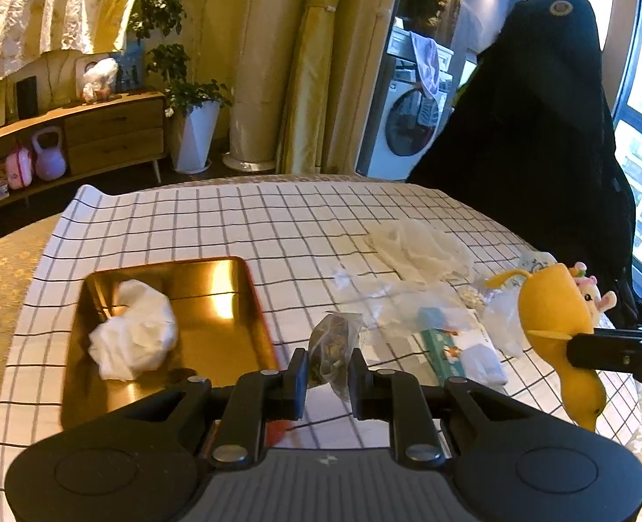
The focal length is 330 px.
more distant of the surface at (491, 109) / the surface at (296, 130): surface at (296, 130)
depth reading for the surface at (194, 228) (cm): 48.7
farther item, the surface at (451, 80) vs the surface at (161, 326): surface at (451, 80)
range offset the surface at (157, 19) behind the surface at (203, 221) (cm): 62.7
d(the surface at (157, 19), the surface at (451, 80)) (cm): 189.6
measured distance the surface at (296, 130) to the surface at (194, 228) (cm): 129.4
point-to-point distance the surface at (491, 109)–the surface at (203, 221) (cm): 77.8
